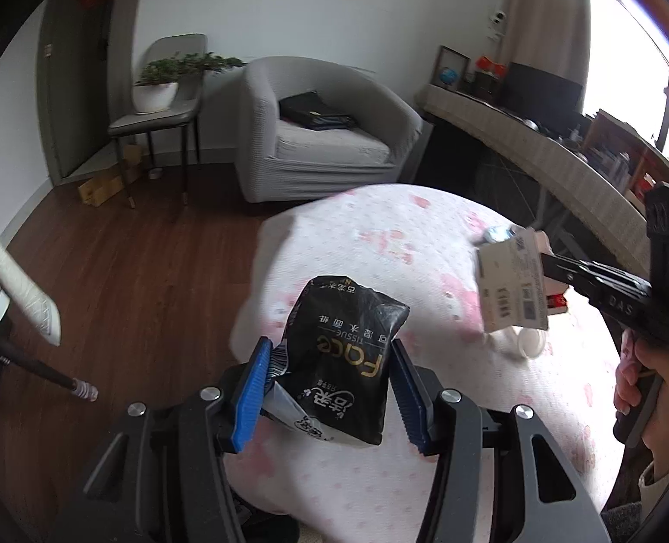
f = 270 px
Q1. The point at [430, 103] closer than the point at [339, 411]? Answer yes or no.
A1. No

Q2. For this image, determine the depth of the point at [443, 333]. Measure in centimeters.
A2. About 18.3 centimetres

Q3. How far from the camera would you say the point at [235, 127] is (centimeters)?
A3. About 127.2 centimetres

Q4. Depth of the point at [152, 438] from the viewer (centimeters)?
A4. About 5.3 centimetres

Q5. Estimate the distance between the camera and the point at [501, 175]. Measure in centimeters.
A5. About 132.1 centimetres

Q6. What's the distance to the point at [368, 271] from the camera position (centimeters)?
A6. About 21.3 centimetres

